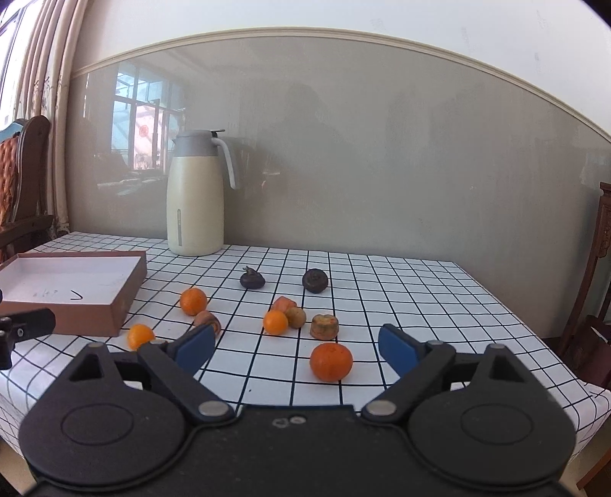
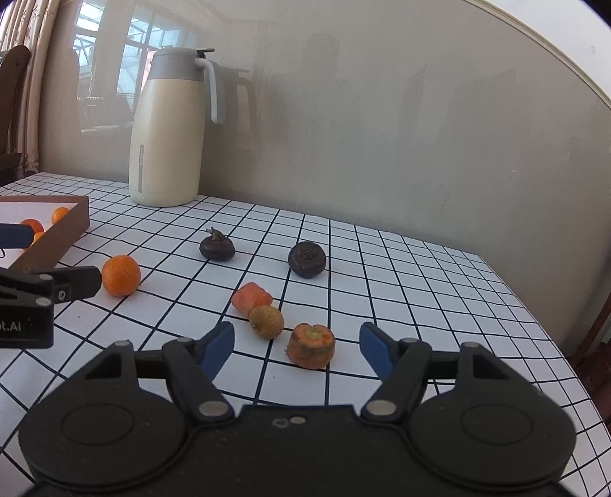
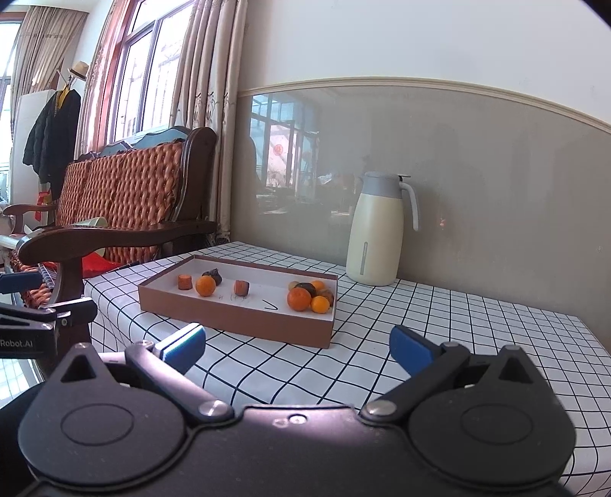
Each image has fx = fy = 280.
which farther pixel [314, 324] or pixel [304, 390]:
pixel [314, 324]
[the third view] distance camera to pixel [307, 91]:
80 centimeters
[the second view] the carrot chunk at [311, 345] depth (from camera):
20 centimeters
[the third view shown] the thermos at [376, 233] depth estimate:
65 centimeters
